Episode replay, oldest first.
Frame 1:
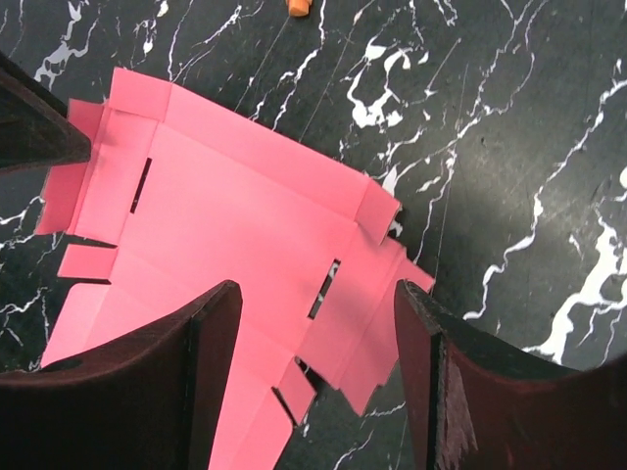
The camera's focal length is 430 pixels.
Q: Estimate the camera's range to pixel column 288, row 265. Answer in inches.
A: 8.7
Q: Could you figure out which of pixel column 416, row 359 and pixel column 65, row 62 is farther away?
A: pixel column 65, row 62
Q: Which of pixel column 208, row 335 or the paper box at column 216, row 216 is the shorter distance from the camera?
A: pixel column 208, row 335
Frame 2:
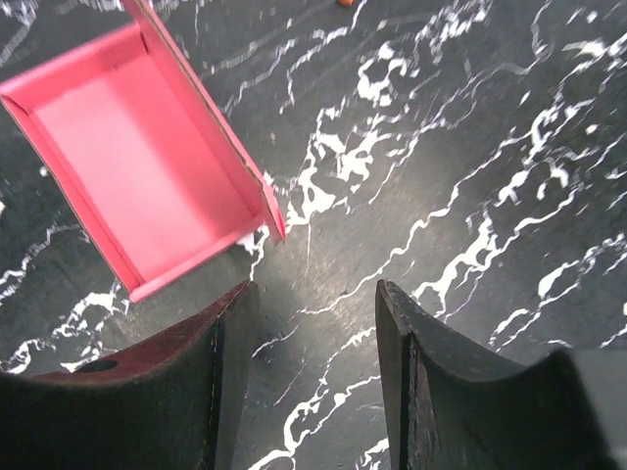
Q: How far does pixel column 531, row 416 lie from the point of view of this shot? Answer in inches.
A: 1.5
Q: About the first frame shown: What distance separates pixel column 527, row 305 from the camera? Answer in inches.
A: 7.4
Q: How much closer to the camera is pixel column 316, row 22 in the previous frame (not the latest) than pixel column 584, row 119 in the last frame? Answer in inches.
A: 3.7
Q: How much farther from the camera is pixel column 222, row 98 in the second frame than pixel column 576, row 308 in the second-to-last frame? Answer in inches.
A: 3.3
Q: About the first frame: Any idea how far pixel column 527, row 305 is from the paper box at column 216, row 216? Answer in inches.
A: 6.4
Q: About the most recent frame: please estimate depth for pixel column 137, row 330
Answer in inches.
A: 9.5
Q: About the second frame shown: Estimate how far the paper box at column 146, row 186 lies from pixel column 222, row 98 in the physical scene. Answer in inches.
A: 2.8
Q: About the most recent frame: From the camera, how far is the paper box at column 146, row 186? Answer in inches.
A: 9.7
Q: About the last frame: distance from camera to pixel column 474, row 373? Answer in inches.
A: 2.5
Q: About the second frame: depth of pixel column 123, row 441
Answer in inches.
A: 2.2
